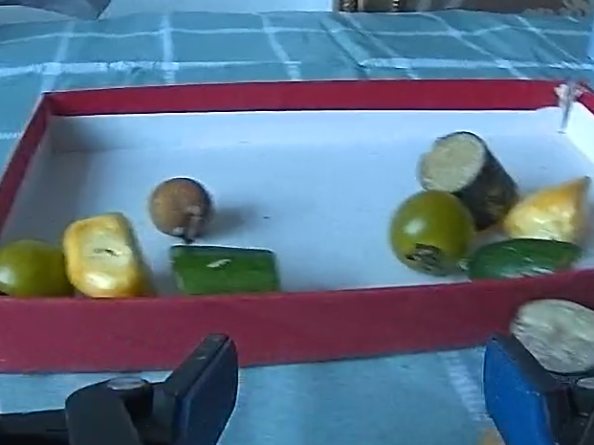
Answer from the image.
If I poke the right side of the brown longan, as seen in the image, does it move closer to the green round fruit @ 429,232?
Answer:
no
Would choosing the brown longan be an error if the request was for whichever of the brown longan and the green round fruit @ 429,232 is further right in the image?
Answer:
yes
